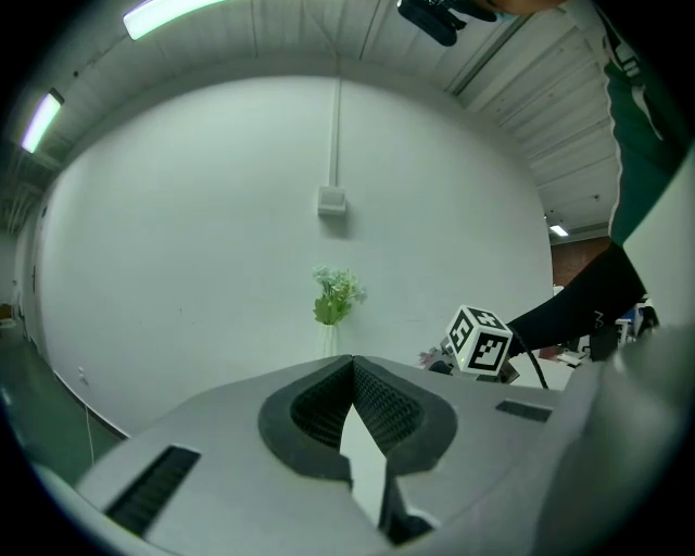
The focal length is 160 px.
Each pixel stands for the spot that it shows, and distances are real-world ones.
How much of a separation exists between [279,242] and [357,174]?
372 millimetres

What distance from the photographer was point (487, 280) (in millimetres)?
656

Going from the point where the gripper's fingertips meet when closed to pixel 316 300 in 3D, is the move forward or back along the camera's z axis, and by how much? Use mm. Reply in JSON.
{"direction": "forward", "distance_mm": 291}

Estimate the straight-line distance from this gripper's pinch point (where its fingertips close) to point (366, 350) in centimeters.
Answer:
45.4

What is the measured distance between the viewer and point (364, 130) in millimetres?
563

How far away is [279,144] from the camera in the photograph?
49.1cm

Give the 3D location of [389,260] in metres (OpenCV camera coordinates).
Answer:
(0.133, -0.055, 0.552)

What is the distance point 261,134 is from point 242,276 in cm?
56.3

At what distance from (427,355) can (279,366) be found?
48.2cm

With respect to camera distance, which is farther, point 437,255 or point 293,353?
point 437,255

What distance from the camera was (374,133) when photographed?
571mm

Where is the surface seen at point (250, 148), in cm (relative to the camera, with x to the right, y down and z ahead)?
(-37.9, -48.5, 46.8)

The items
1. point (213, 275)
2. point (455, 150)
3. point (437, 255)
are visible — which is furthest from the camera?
point (455, 150)

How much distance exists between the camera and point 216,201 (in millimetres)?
441

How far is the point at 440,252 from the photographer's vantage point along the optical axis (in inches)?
23.57

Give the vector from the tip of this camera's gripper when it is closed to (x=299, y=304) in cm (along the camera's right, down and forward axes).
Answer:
(-16.5, 3.4, 37.4)

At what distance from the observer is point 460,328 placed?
213 mm

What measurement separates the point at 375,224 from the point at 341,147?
34.2 centimetres

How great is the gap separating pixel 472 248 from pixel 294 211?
0.758m

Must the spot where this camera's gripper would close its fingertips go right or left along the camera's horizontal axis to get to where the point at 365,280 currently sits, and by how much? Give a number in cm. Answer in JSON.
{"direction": "right", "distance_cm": 4.1}

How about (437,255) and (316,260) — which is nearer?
(316,260)

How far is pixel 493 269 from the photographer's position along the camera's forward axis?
0.671 metres

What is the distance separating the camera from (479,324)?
0.178 m

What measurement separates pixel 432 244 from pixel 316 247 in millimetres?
436

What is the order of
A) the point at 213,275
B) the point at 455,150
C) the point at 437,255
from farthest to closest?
the point at 455,150, the point at 437,255, the point at 213,275

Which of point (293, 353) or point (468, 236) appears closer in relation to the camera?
point (293, 353)

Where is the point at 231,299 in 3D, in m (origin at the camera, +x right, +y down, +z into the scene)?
(-0.368, 0.072, 0.442)
